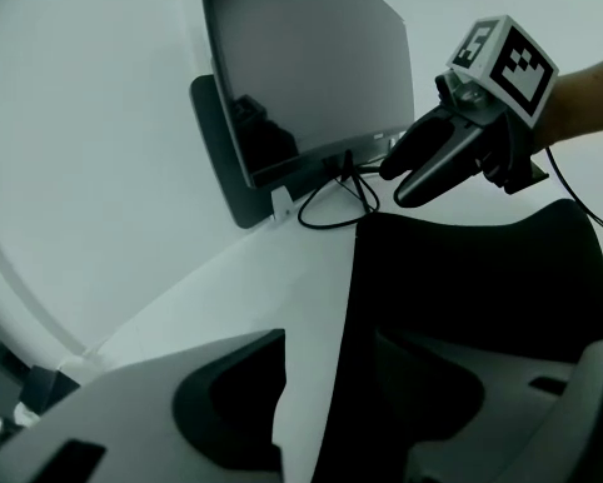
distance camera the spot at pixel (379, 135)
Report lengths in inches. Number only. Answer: 13.9
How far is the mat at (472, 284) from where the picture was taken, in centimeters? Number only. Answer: 14.4
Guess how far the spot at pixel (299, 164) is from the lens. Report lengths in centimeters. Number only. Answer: 22.9
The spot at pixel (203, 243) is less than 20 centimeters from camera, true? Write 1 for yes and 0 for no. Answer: 0
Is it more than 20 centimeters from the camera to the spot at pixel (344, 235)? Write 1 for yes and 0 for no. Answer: 1
